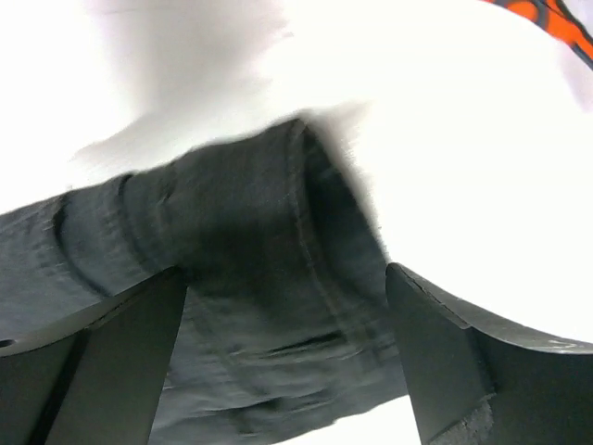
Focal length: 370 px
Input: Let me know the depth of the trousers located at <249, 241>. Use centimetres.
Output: About 14.6 cm
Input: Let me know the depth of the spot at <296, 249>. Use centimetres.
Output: About 14.5 cm
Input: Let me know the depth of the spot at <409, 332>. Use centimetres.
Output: About 11.9 cm
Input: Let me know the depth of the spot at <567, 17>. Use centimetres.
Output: About 14.0 cm
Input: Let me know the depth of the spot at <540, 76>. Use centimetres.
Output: About 15.0 cm
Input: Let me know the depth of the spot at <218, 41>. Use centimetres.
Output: About 16.3 cm
